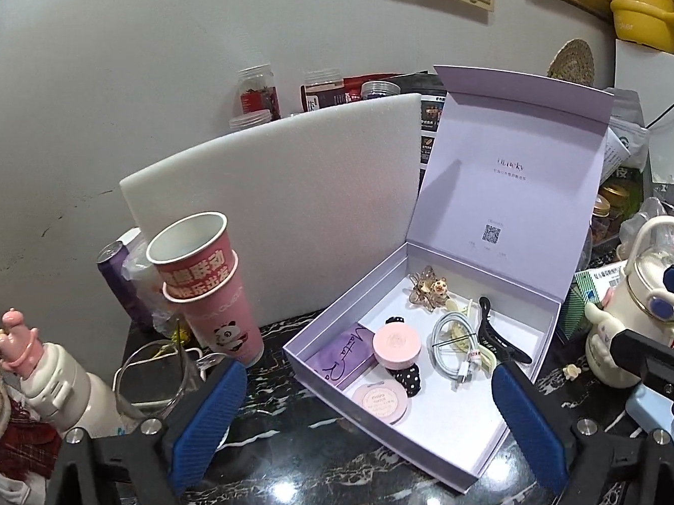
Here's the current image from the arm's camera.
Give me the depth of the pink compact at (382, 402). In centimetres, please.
The pink compact at (382, 402) sits about 28.7 centimetres away.
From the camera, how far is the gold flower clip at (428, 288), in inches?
I'd say 15.5 inches.
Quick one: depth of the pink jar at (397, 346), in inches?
I'd say 12.0 inches.
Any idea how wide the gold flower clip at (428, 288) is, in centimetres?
I'd say 4.4 centimetres.
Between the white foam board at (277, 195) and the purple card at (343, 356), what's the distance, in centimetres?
About 18.6 centimetres, straight-line.
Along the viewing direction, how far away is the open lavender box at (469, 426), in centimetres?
The depth is 26.7 centimetres.
